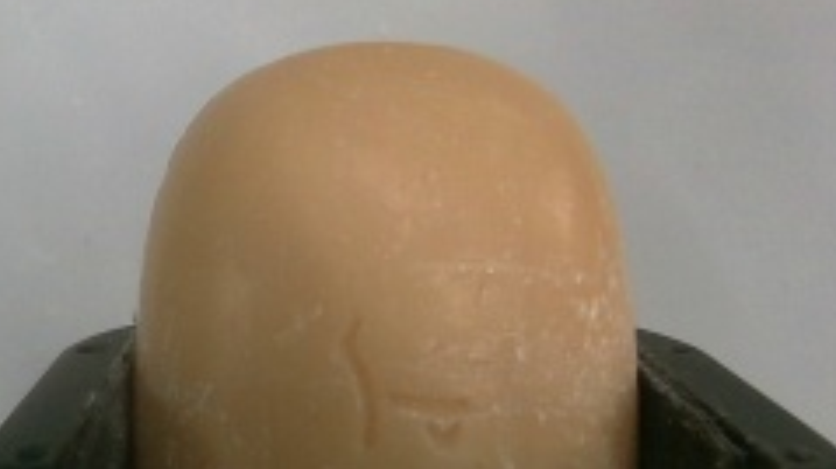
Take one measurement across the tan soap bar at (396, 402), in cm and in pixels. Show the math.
Physical size ~ 5.0 cm
Opposite edges: (134, 402), (634, 402)
Size in the image = 634 - 134 = 500 px
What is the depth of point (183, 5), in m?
0.148
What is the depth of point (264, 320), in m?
0.068
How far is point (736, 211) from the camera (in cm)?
15.3
